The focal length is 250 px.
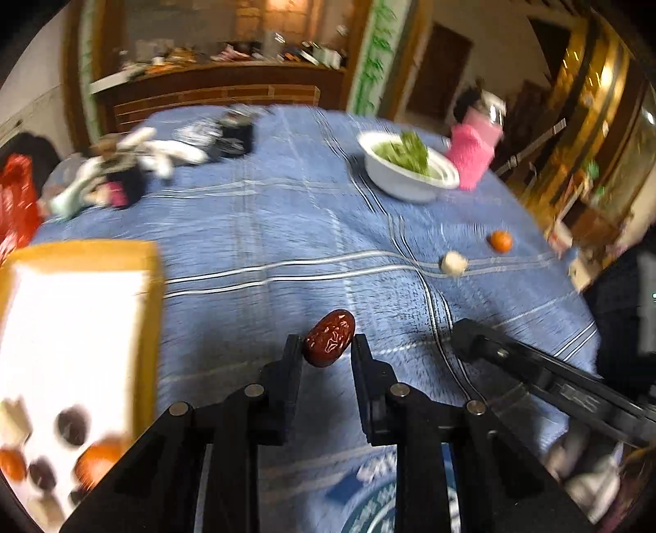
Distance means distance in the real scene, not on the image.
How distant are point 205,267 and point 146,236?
0.084m

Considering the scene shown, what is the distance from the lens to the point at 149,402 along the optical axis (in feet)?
0.378

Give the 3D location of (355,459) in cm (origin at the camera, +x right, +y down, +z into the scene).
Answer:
(1.9, 12.0, 13.2)

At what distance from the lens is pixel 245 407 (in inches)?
2.66

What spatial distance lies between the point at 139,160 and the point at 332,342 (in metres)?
0.297

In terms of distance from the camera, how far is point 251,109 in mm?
445

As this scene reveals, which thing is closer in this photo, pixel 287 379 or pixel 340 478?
pixel 287 379

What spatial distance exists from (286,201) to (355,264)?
0.111 m

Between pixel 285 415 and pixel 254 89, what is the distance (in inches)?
44.87

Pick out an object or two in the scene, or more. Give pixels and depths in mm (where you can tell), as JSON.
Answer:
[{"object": "yellow-rimmed white box", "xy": [82, 328]}, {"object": "wrinkled red date", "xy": [329, 338], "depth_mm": 120}, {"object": "pale fruit", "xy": [453, 263], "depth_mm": 247}, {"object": "blue checked tablecloth", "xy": [267, 230], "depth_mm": 220}]

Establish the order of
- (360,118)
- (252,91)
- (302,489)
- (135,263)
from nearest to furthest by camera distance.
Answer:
1. (302,489)
2. (135,263)
3. (360,118)
4. (252,91)

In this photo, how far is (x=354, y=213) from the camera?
9.78 inches

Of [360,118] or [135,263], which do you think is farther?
[360,118]

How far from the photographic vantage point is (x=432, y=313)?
0.212 metres

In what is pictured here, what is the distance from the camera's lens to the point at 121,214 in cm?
21.9

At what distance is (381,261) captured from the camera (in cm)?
23.2

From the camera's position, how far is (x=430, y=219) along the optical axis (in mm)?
307

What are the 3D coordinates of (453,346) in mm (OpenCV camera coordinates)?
(86, 48, 151)
